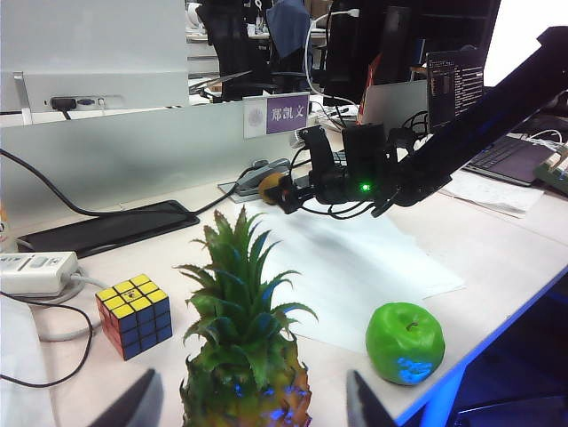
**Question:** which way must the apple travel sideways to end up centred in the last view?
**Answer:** left

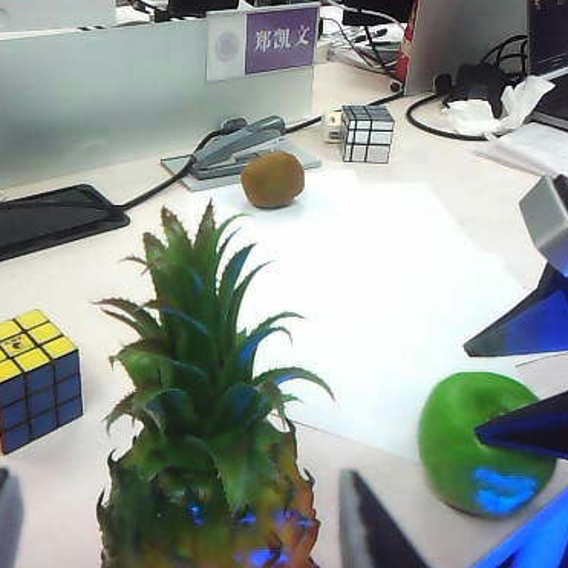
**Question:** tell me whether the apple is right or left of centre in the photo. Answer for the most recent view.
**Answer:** right

